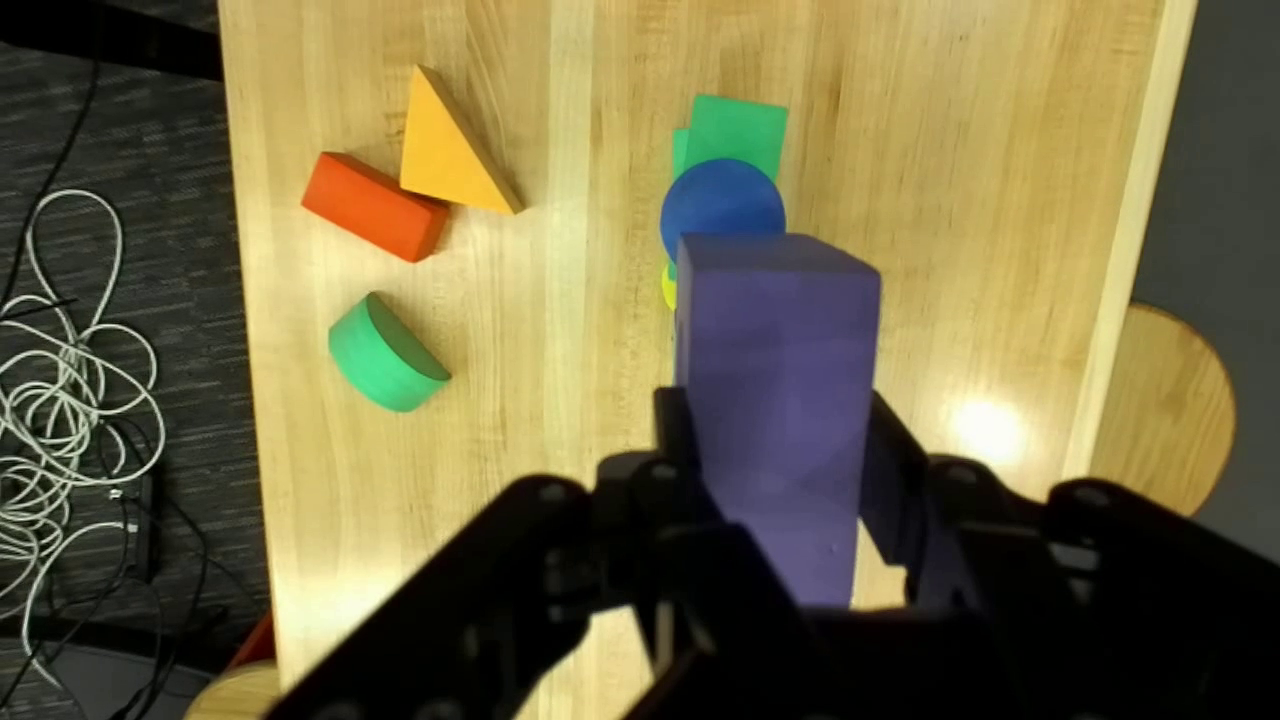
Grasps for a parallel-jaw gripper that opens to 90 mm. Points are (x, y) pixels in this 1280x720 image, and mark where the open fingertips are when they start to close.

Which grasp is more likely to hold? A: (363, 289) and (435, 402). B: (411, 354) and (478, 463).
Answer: A

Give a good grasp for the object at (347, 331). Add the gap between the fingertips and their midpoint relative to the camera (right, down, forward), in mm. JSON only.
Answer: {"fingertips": [[356, 293], [422, 408]], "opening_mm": 90, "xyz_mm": [-171, -6, 501]}

